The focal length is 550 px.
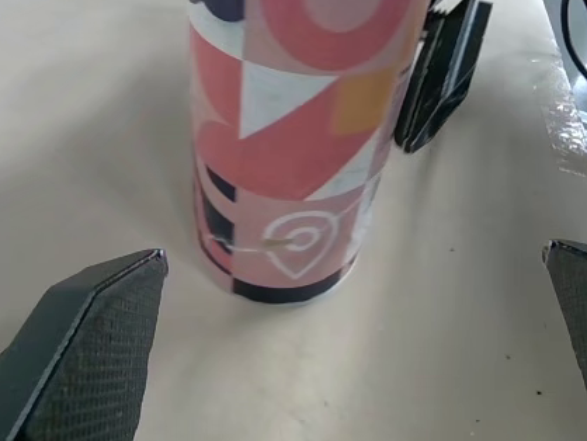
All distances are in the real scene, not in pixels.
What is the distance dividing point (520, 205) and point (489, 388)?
109mm

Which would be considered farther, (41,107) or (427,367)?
(41,107)

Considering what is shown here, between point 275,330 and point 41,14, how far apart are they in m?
0.23

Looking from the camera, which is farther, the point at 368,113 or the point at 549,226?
the point at 549,226

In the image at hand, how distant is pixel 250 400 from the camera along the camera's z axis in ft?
0.54

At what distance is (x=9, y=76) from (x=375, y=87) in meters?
0.20

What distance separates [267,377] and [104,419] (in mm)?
100

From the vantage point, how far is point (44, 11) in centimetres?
31.1

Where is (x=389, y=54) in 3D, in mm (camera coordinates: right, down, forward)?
(23, -40, 131)

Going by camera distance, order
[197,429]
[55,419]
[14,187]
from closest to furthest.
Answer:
[55,419] → [197,429] → [14,187]

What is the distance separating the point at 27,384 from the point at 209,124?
98 millimetres

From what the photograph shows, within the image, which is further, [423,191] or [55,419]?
[423,191]

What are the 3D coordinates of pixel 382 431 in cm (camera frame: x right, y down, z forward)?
(2.7, 6.3, 16.2)

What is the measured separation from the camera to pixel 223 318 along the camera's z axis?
7.23 inches

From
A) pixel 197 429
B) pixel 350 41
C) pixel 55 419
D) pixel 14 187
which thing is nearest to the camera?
pixel 55 419

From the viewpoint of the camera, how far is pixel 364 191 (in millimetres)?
168

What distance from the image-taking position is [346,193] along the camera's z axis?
0.16 meters

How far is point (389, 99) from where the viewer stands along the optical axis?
0.14 metres

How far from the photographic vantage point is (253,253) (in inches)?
6.99

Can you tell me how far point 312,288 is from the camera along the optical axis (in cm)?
19.2

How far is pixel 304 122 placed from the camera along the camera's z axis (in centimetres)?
13.8

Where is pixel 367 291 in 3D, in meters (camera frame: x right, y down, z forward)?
(0.027, 0.026, 0.201)

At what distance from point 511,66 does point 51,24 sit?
0.946ft
